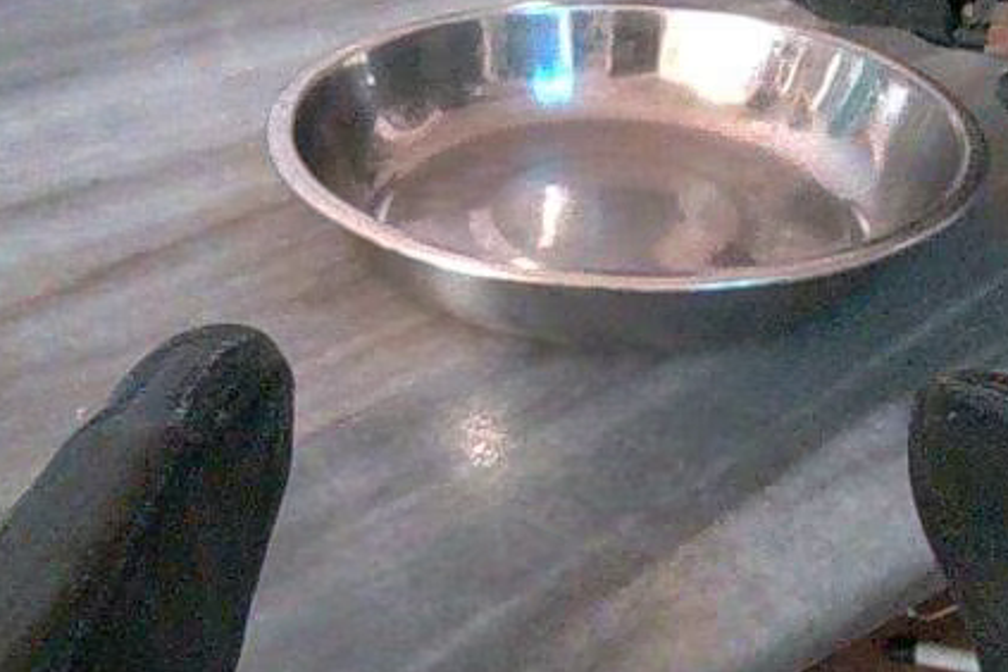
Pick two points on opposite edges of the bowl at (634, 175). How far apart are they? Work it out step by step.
Physical size ≈ 13.4 cm
Edges: (282, 175), (982, 175)
Size in pixels = 982 - 282 = 700 px
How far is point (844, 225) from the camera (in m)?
0.23
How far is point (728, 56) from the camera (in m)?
0.27
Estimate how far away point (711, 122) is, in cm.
26.8
